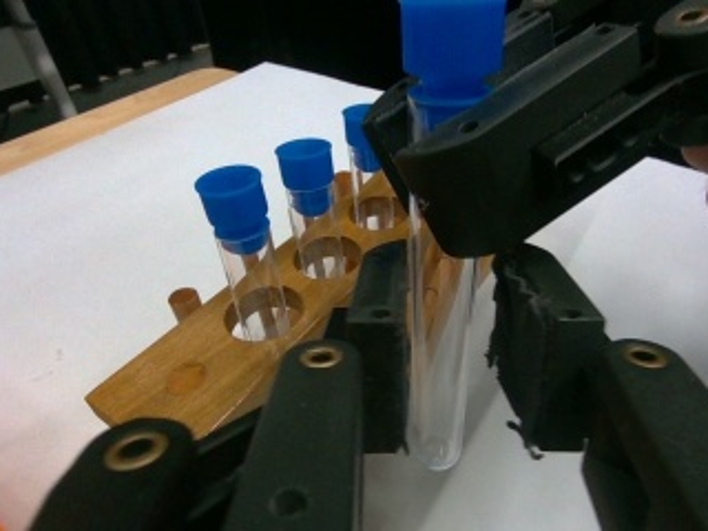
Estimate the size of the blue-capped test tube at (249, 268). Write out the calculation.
True size ≈ 4.8 cm
Edges: (224, 167), (266, 336)
Size in the image = √((266 − 224)² + (336 − 167)²) = 174 px
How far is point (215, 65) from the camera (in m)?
1.440
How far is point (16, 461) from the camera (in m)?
0.193
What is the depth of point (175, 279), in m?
0.275
